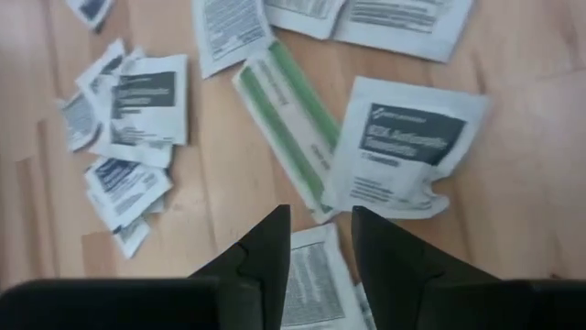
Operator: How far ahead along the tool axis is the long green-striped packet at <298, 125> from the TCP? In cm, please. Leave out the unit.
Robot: 4.3
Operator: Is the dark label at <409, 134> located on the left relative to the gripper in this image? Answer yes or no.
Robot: no
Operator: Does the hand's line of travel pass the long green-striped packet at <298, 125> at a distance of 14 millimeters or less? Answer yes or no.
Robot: no
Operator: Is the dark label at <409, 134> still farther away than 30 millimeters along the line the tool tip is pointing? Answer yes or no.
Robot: no
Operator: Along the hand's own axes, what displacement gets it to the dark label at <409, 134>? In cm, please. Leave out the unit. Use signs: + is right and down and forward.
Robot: (3.6, -2.6, 2.0)
